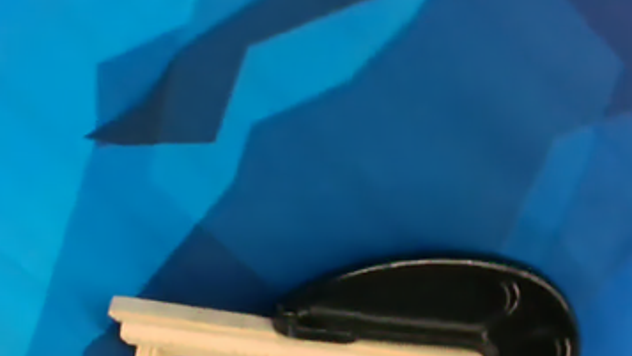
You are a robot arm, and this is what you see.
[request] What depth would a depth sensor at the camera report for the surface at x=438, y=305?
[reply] 13.9 in
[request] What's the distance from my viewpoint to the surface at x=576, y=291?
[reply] 14.5 in
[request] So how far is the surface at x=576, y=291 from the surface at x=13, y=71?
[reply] 10.2 in
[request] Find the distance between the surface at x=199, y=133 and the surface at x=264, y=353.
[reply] 3.9 in
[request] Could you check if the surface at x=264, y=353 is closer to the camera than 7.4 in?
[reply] no
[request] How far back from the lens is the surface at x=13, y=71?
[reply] 12.4 in
